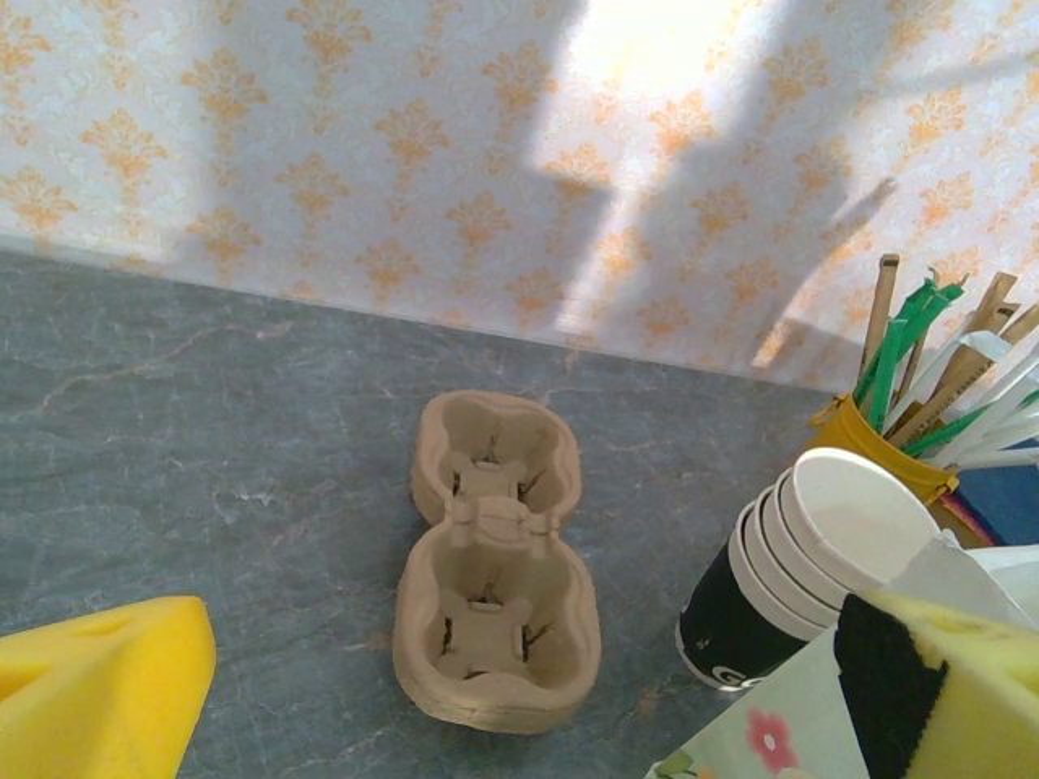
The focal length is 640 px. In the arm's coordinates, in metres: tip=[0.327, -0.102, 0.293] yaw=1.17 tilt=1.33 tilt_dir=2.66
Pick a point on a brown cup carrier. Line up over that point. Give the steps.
Brown cup carrier: pixel (495, 552)
Spot straight below the gripper: below the image
Gap right in the image ≈ 0.055 m
Gap up in the image ≈ 0.169 m
Image right, in the arm's axes = (cos(yaw), sin(yaw)) = (cos(1.17), sin(1.17)) = (0.390, 0.921)
Image up, in the arm's axes = (-sin(yaw), cos(yaw)) = (-0.921, 0.390)
Move = gap right × image right + gap up × image up = 0.055 × (0.390, 0.921) + 0.169 × (-0.921, 0.390) = (-0.134, 0.117) m
New position = tip + move = (0.327, -0.102) + (-0.134, 0.117) = (0.193, 0.015) m
Distance to move = √((-0.134)² + 0.117²) = 0.178 m
Already lined up (within 0.02 m)? 0.178 ≥ 0.02, so no
